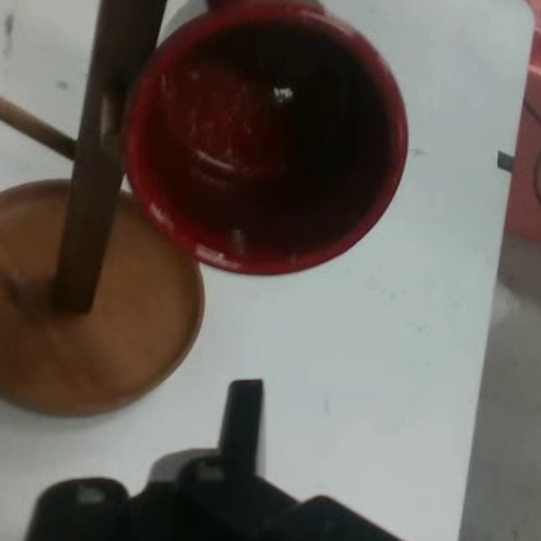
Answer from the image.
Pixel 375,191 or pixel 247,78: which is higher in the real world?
Pixel 375,191
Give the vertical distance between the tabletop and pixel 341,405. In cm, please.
About 0.0cm
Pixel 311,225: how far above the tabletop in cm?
About 20.4cm
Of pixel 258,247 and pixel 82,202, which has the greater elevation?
Pixel 258,247
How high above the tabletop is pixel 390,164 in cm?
About 25.0cm
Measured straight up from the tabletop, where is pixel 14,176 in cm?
About 0.0cm
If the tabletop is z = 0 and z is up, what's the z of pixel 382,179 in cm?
About 24.2cm
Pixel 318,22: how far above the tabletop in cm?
About 28.7cm
